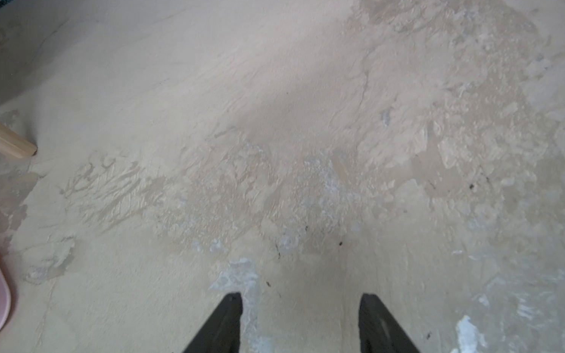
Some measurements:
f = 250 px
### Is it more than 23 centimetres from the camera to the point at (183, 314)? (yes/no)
no

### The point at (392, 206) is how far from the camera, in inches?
5.8 inches

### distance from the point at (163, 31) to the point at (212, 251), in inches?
7.9 inches

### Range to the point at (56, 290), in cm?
19.9 centimetres

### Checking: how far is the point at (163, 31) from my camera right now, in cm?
24.6 centimetres

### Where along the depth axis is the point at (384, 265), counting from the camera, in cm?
14.1 centimetres

